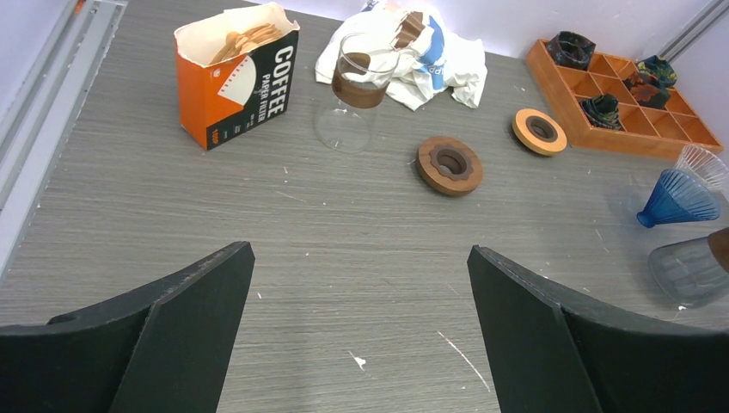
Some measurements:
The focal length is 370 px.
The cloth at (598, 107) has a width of 5.7 cm.
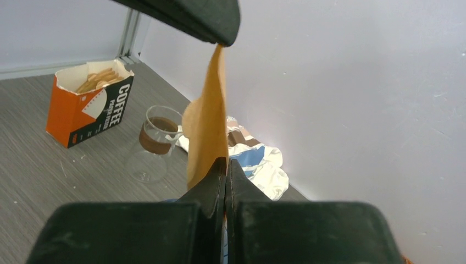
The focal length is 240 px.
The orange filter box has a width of 13.4 cm.
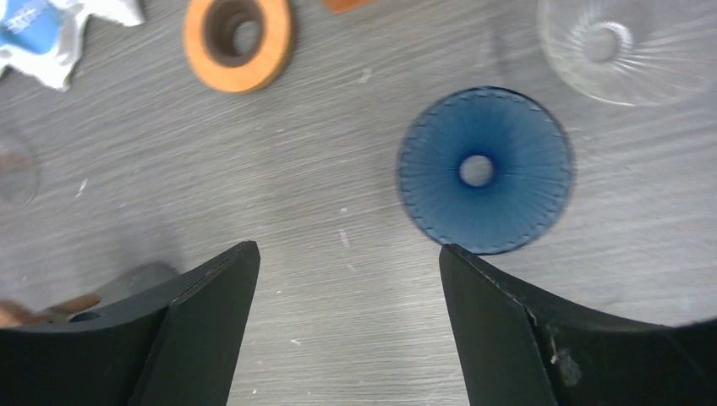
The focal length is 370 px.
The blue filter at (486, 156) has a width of 9.4 cm.
